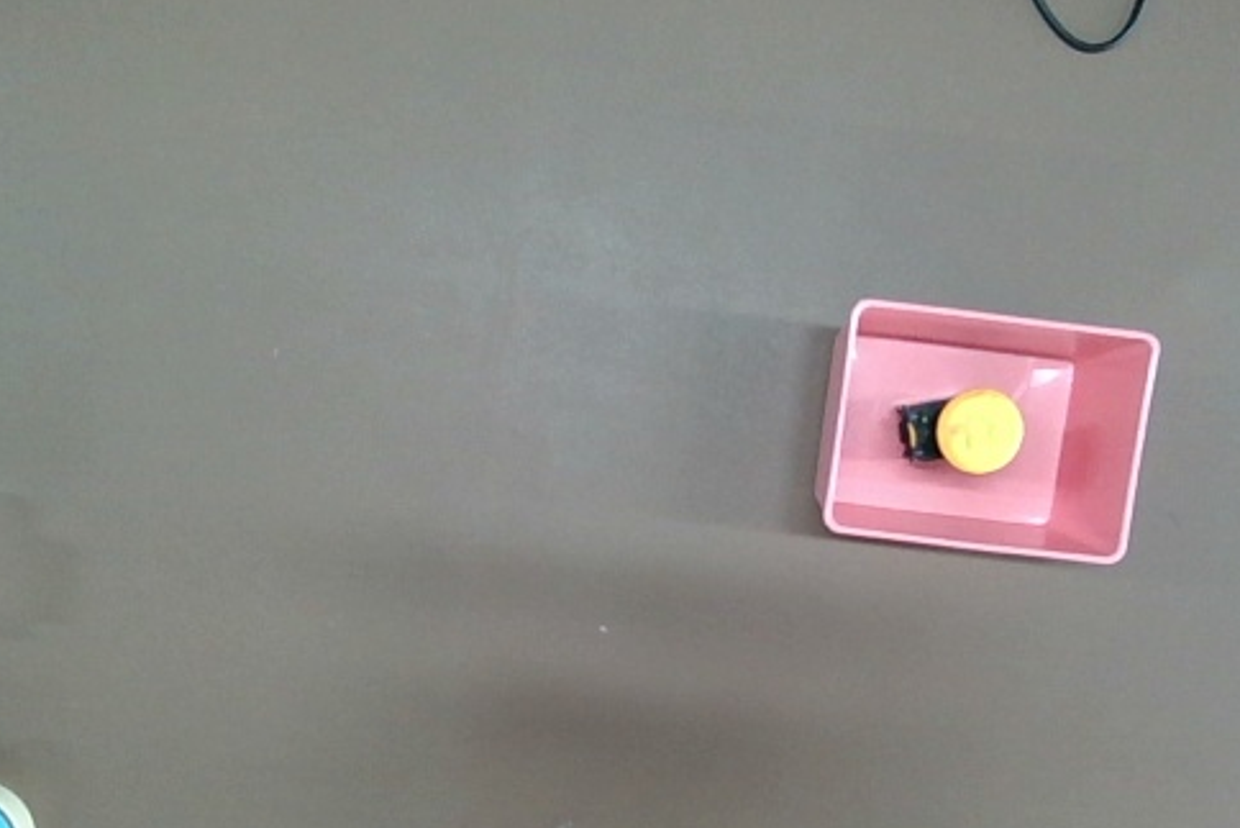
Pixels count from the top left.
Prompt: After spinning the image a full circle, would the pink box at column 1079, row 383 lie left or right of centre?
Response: Right

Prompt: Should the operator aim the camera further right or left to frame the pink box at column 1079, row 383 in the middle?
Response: Right

